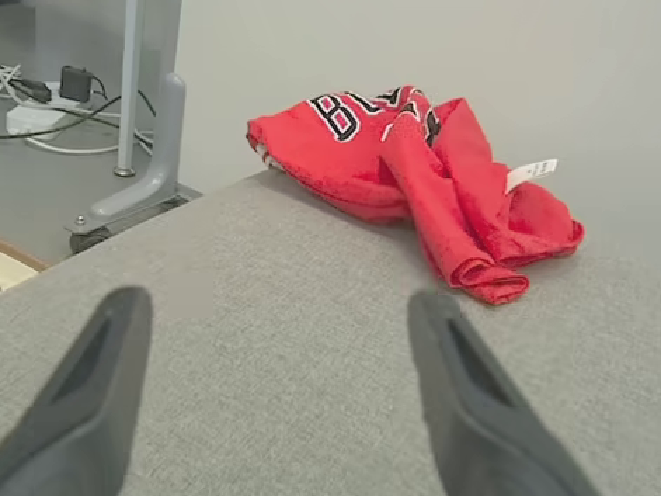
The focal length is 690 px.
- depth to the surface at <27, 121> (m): 1.365
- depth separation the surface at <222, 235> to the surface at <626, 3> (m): 0.306
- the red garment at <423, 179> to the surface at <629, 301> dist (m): 0.139
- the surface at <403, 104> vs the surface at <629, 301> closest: surface at <629, 301>
